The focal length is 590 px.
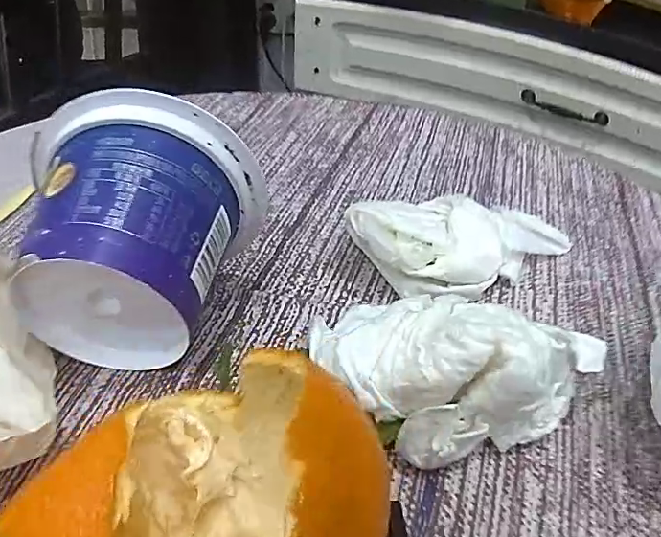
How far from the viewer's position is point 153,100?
0.606 ft

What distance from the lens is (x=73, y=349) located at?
194 mm

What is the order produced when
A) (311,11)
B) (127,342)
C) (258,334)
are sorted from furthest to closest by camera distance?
1. (311,11)
2. (258,334)
3. (127,342)

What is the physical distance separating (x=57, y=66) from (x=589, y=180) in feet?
3.845

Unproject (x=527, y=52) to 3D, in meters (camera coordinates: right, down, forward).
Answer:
(0.234, -0.273, 0.661)

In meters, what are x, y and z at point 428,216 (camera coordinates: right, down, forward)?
(0.041, -0.022, 0.247)

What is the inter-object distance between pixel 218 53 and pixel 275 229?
1.140 metres

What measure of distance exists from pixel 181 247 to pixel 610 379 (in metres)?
0.160

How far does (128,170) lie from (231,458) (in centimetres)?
10.2

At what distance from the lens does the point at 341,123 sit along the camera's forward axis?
381 millimetres

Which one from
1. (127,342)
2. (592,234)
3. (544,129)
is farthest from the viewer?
(544,129)

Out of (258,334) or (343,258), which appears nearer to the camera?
(258,334)

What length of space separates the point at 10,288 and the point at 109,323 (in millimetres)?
35

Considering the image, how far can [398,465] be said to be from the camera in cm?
17.1

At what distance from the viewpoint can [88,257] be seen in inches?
6.08

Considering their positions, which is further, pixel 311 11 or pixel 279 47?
pixel 279 47

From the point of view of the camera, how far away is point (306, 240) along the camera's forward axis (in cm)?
26.9

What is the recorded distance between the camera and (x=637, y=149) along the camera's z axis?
0.649 meters

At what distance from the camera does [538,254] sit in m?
0.265

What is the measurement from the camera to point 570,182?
33.0 cm

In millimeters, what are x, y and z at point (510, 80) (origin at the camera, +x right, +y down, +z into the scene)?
(221, -243, 694)

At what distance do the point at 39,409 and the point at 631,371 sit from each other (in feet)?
0.687

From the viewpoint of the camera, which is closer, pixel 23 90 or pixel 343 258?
pixel 343 258
